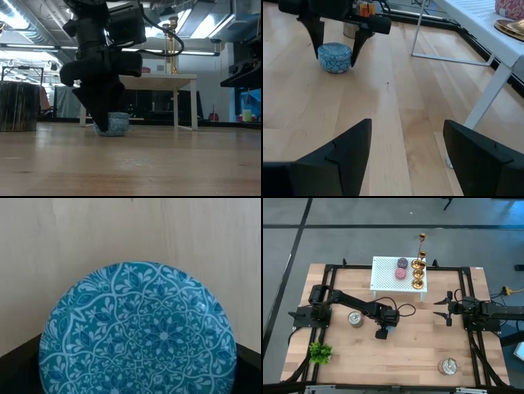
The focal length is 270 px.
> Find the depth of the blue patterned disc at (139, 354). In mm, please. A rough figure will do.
81
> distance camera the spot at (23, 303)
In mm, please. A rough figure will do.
114
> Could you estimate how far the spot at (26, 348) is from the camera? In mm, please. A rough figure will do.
85
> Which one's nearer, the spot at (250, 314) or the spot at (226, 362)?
spot at (226, 362)
